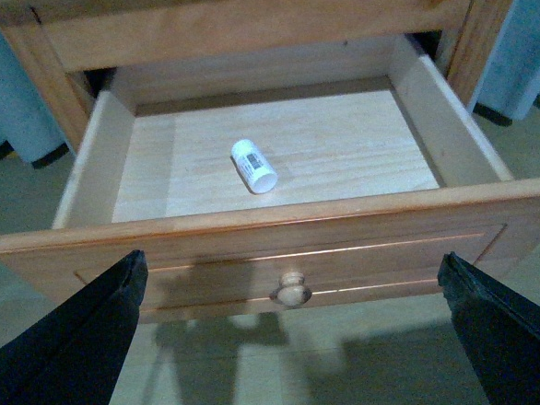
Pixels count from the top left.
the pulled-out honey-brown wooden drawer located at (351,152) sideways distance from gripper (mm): right 97
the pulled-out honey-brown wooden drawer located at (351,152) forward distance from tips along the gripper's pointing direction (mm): 306
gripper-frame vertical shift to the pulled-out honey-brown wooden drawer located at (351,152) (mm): down 103
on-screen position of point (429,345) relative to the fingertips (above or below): below
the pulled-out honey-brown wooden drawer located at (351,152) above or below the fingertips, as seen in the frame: above
